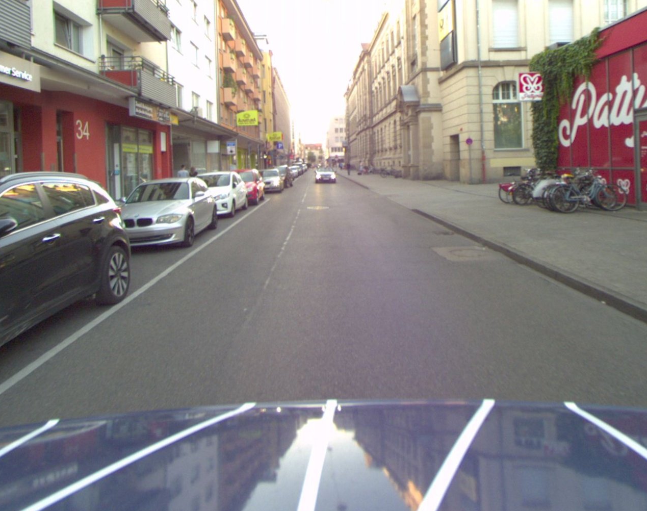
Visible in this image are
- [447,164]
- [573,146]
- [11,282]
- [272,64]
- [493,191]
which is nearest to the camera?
[11,282]

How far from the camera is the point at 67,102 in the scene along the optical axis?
11.0 metres

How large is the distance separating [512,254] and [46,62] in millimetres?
10446

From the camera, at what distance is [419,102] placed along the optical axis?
1270 inches

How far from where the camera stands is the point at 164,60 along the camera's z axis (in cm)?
2121

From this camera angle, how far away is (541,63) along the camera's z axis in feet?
49.5

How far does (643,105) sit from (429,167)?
2137 cm

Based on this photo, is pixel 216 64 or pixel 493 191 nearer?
pixel 493 191

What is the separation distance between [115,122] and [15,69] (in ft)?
24.2

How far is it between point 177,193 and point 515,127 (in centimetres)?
2232

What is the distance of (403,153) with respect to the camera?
43154 millimetres

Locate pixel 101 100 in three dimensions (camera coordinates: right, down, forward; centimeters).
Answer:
(-717, -503, 1452)

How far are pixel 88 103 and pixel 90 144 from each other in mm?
1293

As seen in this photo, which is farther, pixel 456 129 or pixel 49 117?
pixel 456 129

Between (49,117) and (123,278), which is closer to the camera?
(123,278)

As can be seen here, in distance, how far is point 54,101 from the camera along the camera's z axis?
1037cm

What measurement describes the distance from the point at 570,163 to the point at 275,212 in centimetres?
1006

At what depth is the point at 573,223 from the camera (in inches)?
433

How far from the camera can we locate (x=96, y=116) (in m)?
14.9

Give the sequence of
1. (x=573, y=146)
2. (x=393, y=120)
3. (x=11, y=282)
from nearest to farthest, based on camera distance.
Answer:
(x=11, y=282)
(x=573, y=146)
(x=393, y=120)

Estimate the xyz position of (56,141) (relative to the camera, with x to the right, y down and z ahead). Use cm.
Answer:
(-743, -321, 1272)

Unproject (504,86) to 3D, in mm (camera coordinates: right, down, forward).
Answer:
(11052, -10258, 26617)

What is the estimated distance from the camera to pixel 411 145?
33506 millimetres
